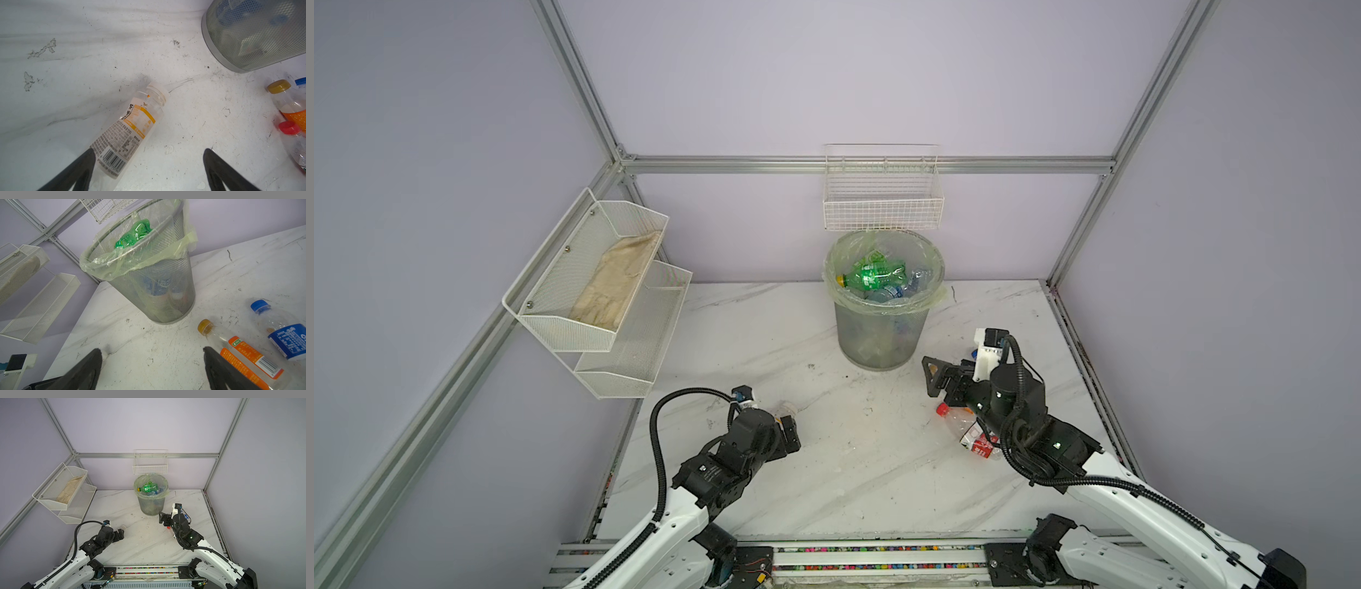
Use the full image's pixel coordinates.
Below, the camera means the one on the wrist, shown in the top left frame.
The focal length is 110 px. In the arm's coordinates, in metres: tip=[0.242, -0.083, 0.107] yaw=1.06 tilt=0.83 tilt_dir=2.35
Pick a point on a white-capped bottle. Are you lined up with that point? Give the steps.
White-capped bottle: at (132, 130)
Spot straight below the gripper: (140, 149)
Offset right in the picture ~ -0.011 m
Offset up in the picture ~ 0.020 m
Picture right, in the arm's axes = (cos(yaw), sin(yaw)) = (cos(1.06), sin(1.06)) = (0.489, 0.872)
Picture up, in the arm's axes = (-sin(yaw), cos(yaw)) = (-0.872, 0.489)
Move = offset right * picture right + offset up * picture up = -0.011 * (0.489, 0.872) + 0.020 * (-0.872, 0.489) = (-0.023, 0.000) m
Goal = tip + move = (0.242, -0.083) + (-0.023, 0.000) = (0.219, -0.083) m
Length of the move = sqrt((-0.023)**2 + 0.000**2) = 0.023 m
Lined up (within 0.02 m)? 0.023 >= 0.02, so no
